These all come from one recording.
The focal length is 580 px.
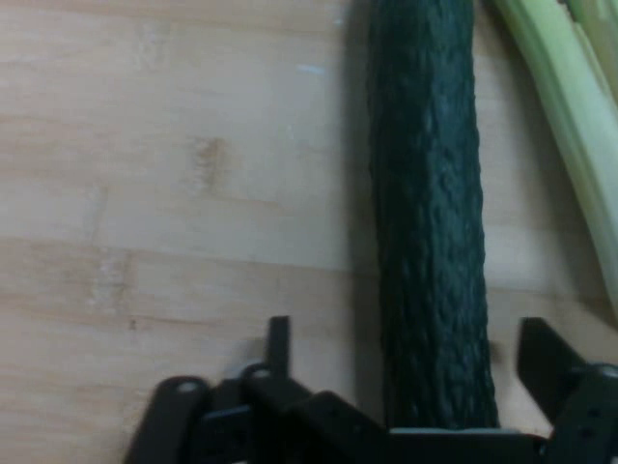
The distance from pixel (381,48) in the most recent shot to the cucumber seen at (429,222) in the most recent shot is 0.069 m.
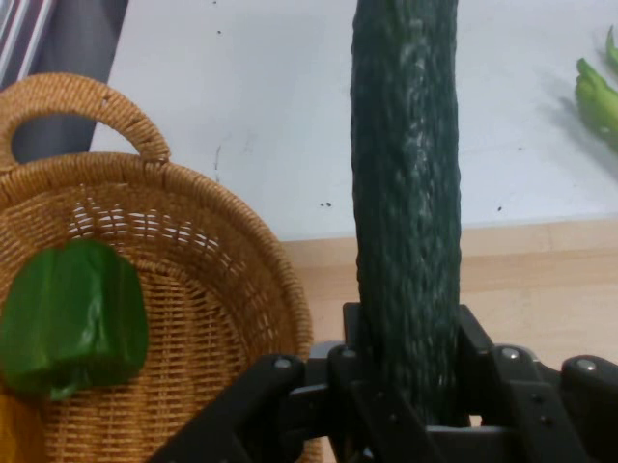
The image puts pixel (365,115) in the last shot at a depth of 0.148 m.
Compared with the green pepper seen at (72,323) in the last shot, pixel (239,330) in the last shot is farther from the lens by 0.053 m.
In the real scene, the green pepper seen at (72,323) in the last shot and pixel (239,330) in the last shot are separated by 0.095 m, point to point.
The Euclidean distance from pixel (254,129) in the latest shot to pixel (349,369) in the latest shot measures 0.339 m.
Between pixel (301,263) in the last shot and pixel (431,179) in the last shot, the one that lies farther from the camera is pixel (301,263) in the last shot.
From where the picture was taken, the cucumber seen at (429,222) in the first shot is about 0.186 m away.
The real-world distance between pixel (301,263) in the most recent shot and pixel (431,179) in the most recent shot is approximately 0.250 m.
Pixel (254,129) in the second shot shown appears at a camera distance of 0.444 m.
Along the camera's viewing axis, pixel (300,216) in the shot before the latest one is 0.222 m out.
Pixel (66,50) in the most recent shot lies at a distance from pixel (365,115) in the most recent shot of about 0.763 m.
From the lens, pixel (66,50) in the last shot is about 0.795 m away.
